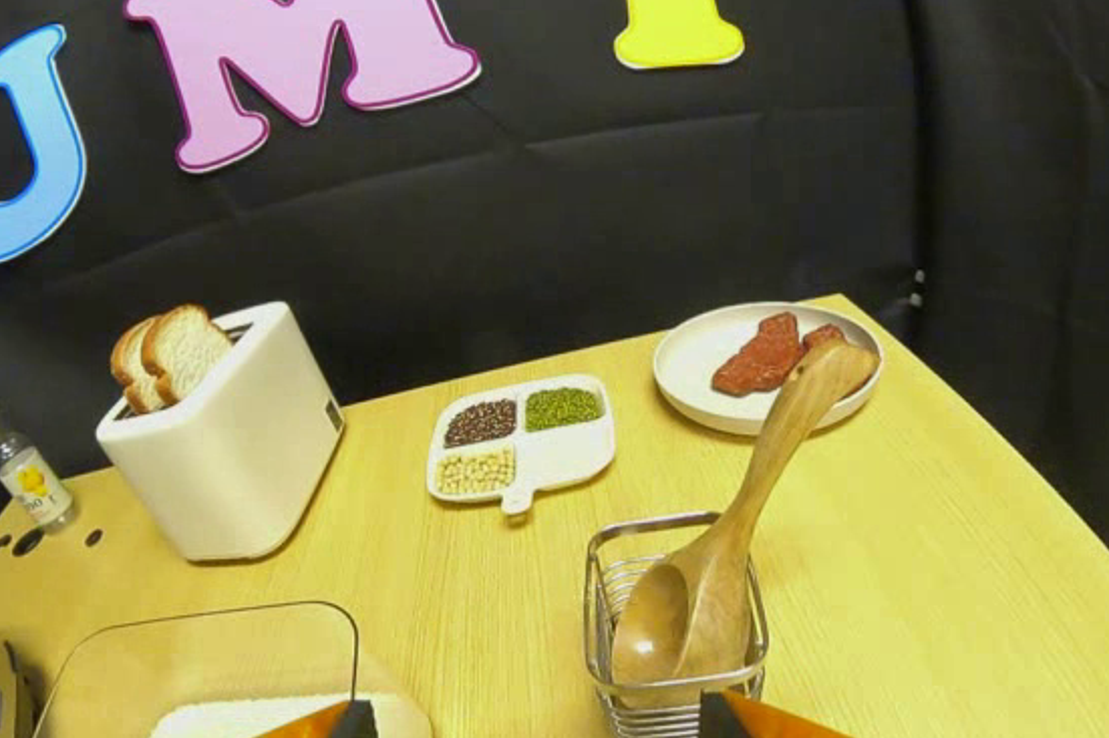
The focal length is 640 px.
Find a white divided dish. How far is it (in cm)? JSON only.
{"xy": [566, 455], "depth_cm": 50.6}
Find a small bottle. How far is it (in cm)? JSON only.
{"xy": [19, 465], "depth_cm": 57.1}
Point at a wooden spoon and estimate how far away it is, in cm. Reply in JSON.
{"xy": [681, 626], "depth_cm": 27.5}
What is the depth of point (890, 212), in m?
0.79
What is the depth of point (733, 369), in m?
0.56
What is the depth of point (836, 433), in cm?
46.7
